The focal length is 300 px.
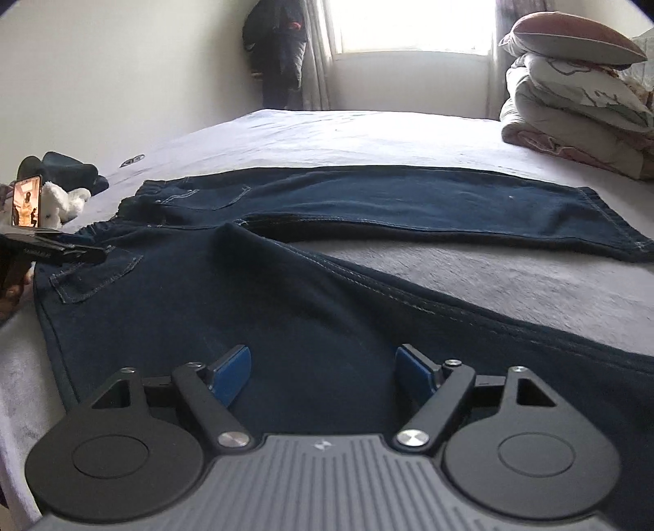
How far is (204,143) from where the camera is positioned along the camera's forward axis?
0.946 m

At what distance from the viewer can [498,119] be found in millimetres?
1719

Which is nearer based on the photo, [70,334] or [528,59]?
[70,334]

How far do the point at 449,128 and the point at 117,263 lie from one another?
3.108 feet

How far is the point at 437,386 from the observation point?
88 millimetres

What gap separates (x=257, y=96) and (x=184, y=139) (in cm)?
146.2

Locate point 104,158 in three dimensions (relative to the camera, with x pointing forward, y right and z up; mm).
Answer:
(1391, -1319, 716)

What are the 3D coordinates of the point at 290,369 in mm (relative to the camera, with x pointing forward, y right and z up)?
(148, -16, -46)

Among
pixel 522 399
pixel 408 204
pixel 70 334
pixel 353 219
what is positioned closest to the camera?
pixel 522 399

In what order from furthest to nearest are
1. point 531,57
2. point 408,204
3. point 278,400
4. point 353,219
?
point 531,57 > point 408,204 > point 353,219 > point 278,400

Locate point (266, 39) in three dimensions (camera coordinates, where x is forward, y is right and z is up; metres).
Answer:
(1.828, -0.441, 1.876)

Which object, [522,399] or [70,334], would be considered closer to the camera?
[522,399]

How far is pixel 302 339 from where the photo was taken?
0.164 meters

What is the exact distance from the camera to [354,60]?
81.89 inches

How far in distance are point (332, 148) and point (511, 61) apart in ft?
6.516

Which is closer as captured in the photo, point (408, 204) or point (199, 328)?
point (199, 328)

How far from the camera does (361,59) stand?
80.74 inches

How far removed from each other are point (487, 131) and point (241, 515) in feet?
3.610

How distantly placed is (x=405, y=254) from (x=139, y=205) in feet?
1.173

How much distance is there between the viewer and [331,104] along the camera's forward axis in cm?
238.1

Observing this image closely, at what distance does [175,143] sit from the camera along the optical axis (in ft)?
3.593

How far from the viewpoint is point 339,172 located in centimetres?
41.0

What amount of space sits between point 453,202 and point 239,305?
9.79 inches
